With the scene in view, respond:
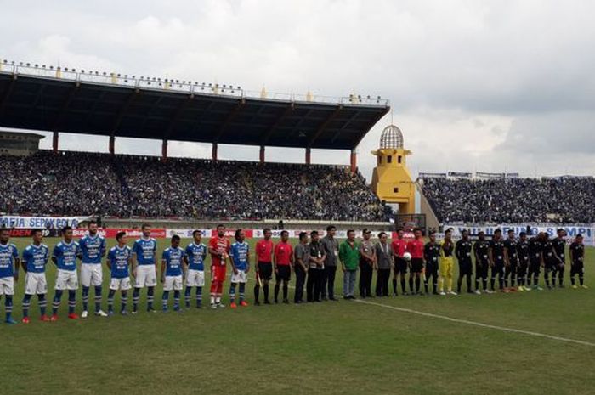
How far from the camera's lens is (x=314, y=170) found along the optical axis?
70.0m

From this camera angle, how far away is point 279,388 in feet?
26.5

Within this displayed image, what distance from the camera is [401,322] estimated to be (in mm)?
13367

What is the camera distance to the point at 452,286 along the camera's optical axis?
2073 centimetres

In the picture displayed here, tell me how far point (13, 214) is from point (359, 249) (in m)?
39.8

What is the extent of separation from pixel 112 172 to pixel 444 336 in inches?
2077

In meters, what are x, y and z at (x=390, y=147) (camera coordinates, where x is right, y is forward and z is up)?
(10.48, 71.56, 5.65)

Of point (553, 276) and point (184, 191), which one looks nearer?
point (553, 276)

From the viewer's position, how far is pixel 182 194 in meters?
59.8

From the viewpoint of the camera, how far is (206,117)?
59281mm

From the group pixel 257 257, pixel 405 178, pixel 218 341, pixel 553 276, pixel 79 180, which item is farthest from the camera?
pixel 405 178

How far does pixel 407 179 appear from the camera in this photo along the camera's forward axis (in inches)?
2766

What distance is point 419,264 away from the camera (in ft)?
60.5

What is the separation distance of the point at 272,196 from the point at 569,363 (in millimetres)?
54487

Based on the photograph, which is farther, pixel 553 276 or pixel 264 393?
pixel 553 276

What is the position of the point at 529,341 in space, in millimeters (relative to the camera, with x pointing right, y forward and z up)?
(4154, 11359, -2567)

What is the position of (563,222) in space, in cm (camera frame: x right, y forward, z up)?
(2725, 6500, -261)

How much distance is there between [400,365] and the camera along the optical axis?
934 cm

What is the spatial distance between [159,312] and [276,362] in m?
6.00

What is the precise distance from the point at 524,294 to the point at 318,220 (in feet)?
139

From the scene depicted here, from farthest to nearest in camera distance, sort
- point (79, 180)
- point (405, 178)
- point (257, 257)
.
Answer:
point (405, 178) > point (79, 180) > point (257, 257)

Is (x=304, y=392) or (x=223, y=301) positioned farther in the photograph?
(x=223, y=301)

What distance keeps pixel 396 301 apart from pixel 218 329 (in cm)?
596
